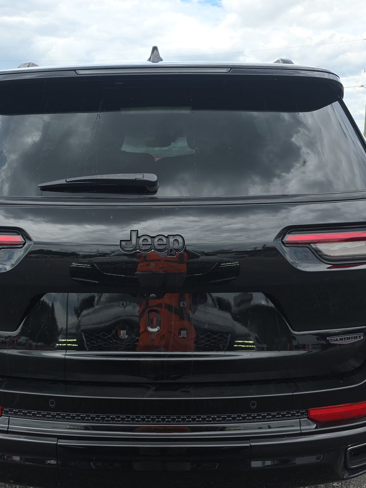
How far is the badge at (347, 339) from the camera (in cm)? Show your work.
Opposite edges: (328, 341), (363, 337)
Actual size ~ 11.0 cm
Apparent size = sqrt((363 - 328)**2 + (341 - 337)**2) = 35 px
Focal length ~ 460 px
Distance = focal length * actual size / apparent size = 460 * 11.0 / 35 = 144.6 cm
